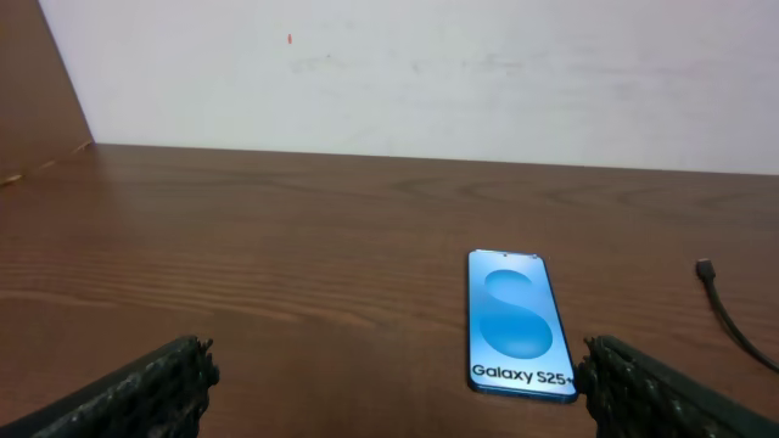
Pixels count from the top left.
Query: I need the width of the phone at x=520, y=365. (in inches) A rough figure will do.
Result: Looks like 3 inches.
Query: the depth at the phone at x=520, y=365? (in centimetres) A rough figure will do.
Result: About 28 centimetres from the camera.
